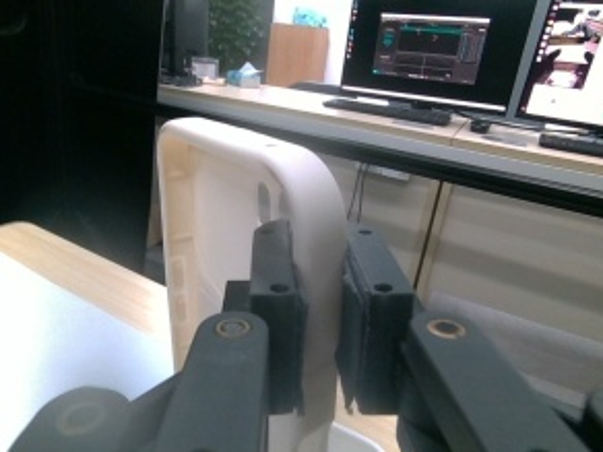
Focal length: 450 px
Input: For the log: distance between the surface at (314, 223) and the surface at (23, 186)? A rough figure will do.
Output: approx 1.73 m
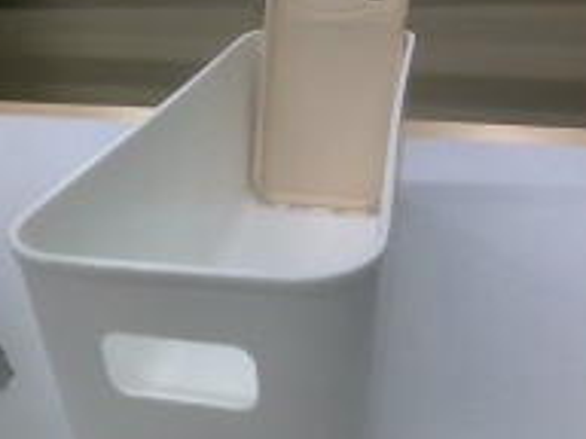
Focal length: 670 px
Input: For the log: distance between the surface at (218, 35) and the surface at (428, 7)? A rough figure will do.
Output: approx 0.50 m
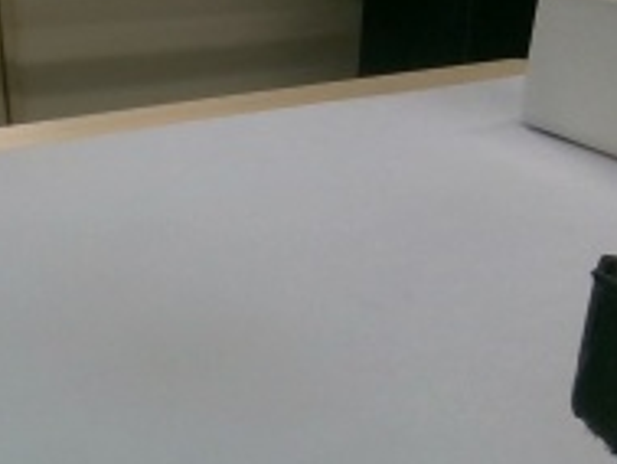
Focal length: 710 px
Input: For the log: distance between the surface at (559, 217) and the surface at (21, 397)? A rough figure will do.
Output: approx 0.29 m
